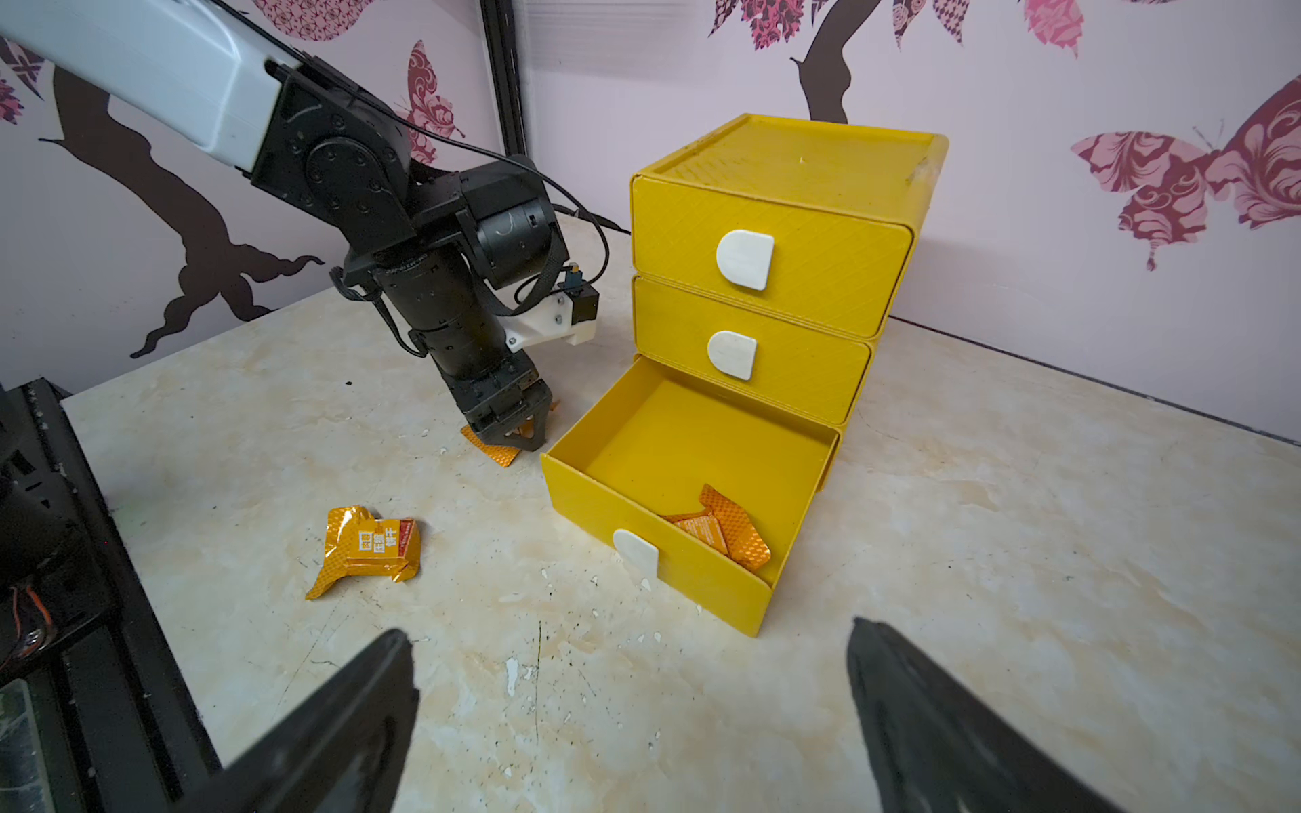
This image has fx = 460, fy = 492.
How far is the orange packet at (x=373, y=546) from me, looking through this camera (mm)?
346 mm.

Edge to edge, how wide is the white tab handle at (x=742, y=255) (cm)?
3.7 cm.

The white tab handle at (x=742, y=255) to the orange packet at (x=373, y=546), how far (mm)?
337 mm.

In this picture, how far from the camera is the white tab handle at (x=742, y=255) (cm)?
30.8 cm.

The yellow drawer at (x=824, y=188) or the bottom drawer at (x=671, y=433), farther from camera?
The bottom drawer.

